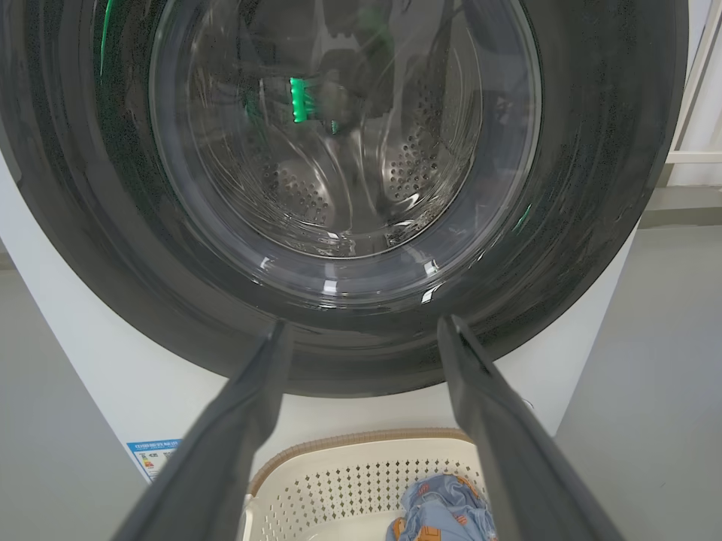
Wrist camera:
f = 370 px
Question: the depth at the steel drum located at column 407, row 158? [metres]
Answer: 0.340

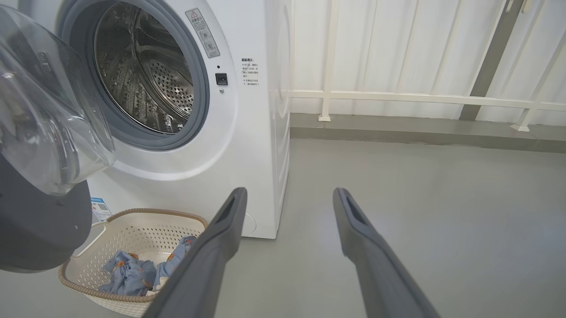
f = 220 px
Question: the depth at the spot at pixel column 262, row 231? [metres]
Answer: 0.594

